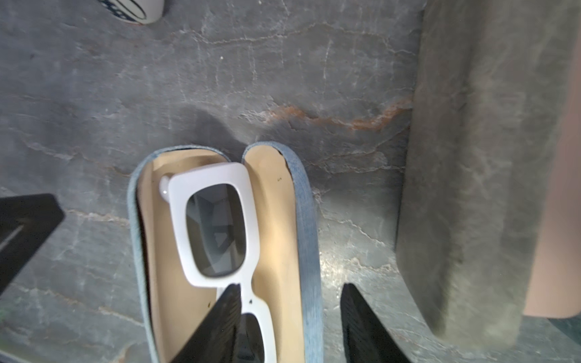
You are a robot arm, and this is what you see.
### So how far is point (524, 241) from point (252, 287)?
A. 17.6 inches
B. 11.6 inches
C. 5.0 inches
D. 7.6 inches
C.

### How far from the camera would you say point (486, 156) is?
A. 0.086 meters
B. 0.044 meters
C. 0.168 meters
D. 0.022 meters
A.

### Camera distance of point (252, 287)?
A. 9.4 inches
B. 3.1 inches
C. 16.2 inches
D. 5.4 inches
D.

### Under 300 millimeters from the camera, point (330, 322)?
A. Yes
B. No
A.

